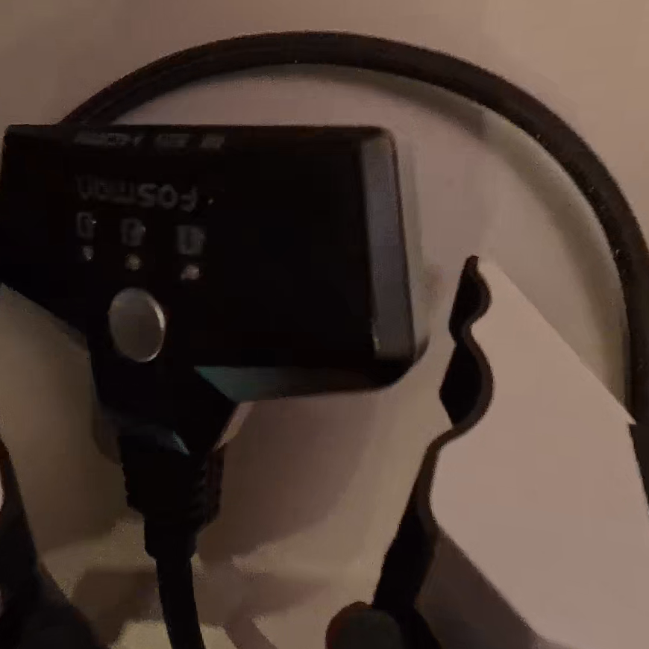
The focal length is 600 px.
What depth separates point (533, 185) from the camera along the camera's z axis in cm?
16.6

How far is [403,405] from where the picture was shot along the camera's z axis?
169 mm

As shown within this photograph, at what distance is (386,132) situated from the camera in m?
0.114

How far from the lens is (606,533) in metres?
0.078

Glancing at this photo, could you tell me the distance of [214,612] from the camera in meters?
0.168

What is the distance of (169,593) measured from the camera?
0.452 ft

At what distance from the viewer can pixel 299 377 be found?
4.11 inches
